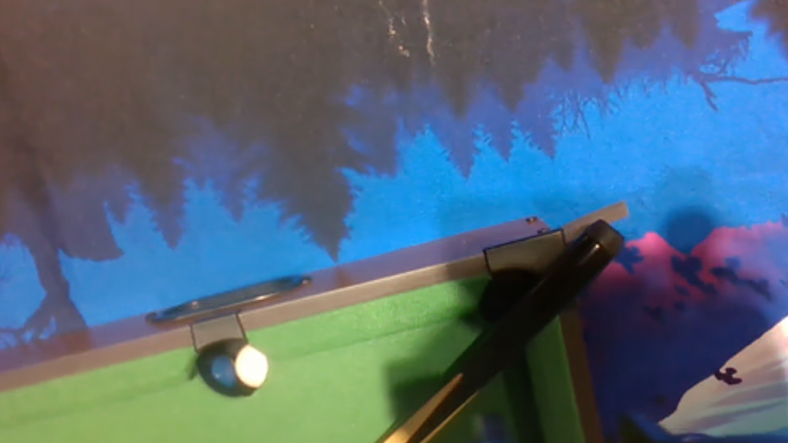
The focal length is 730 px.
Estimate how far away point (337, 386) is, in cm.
38.1
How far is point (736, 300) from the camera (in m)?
0.43
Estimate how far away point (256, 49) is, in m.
0.40
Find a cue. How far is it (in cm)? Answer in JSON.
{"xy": [591, 253], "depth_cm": 32.6}
